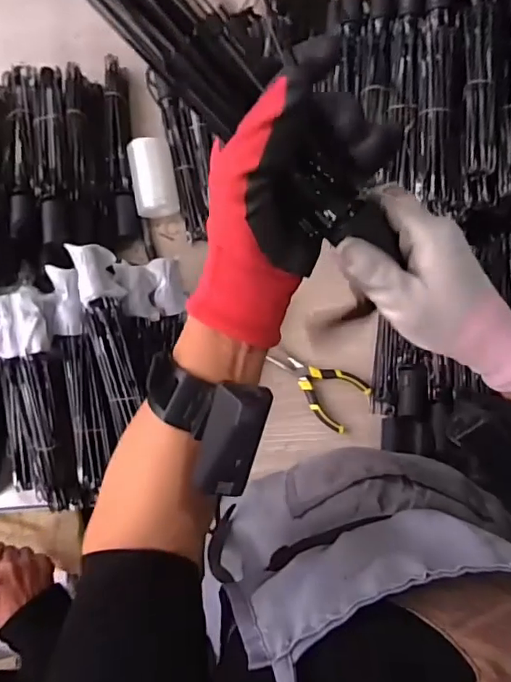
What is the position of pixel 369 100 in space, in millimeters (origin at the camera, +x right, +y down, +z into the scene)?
(145, -304, 672)

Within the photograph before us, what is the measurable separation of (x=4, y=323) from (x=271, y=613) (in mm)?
555

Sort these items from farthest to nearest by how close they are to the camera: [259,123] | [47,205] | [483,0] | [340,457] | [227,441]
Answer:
[47,205]
[483,0]
[340,457]
[227,441]
[259,123]

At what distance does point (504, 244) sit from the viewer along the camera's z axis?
0.686 metres

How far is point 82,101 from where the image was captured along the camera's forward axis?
0.771m

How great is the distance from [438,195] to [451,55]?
159 millimetres

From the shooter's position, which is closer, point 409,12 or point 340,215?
point 340,215

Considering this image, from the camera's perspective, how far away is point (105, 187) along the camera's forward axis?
2.529 feet

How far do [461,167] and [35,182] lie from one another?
1.806ft

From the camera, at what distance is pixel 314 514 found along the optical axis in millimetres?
439

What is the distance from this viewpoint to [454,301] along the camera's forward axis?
30.5 cm

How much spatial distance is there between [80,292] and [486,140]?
52.4 cm

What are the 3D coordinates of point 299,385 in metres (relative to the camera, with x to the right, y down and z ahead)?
(0.064, 0.064, 0.754)

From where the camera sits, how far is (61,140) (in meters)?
0.742

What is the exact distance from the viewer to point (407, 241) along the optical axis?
0.309 meters

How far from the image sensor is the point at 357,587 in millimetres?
264

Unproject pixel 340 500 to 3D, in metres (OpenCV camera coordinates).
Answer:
(0.072, 0.135, 0.437)

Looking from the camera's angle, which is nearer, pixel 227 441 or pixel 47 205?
pixel 227 441

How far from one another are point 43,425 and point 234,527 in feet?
0.978

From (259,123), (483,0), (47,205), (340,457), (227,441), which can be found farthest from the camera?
(47,205)

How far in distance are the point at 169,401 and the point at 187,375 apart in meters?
0.020

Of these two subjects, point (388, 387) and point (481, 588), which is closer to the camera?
point (481, 588)

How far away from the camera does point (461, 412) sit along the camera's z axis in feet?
1.159
